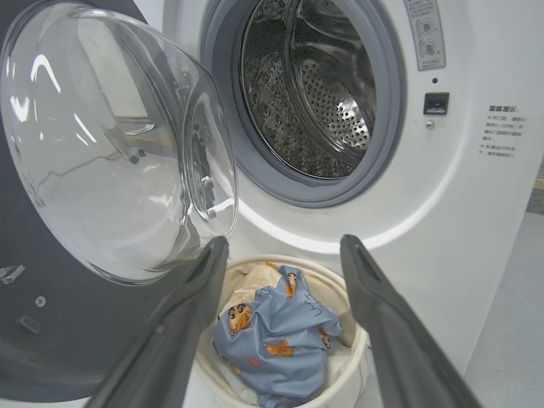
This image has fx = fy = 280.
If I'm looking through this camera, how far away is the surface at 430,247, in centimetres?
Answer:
around 36.2 centimetres
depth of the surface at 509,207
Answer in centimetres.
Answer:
around 28.2 centimetres
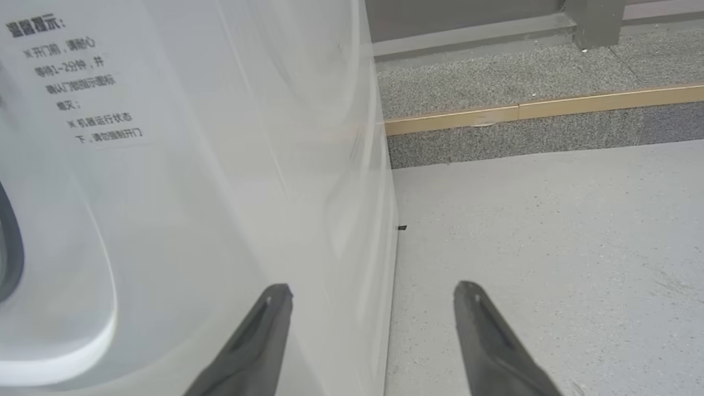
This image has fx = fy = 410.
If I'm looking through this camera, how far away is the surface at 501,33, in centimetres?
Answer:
around 104.5 centimetres
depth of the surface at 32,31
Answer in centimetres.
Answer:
around 15.5 centimetres
